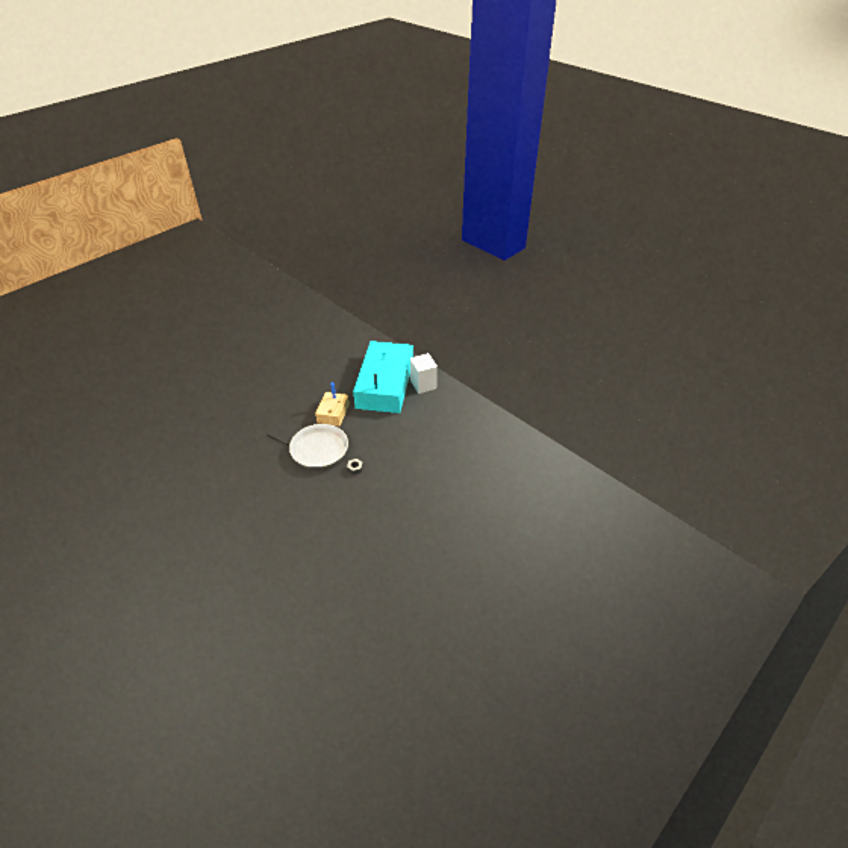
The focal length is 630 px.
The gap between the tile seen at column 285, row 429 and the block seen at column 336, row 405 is 2.9 cm.
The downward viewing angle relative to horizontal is 46 degrees.
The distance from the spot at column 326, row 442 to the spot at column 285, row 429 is 9.2 cm.
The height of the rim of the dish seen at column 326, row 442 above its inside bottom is 1.4 cm.
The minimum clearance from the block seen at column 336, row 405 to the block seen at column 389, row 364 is 1.5 cm.
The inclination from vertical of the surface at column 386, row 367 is 89 degrees.
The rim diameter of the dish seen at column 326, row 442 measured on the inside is 10.7 cm.
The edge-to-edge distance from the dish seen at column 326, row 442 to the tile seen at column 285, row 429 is 1.0 cm.
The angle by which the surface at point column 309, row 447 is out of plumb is 90 degrees.
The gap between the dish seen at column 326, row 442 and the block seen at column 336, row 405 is 1.6 cm.
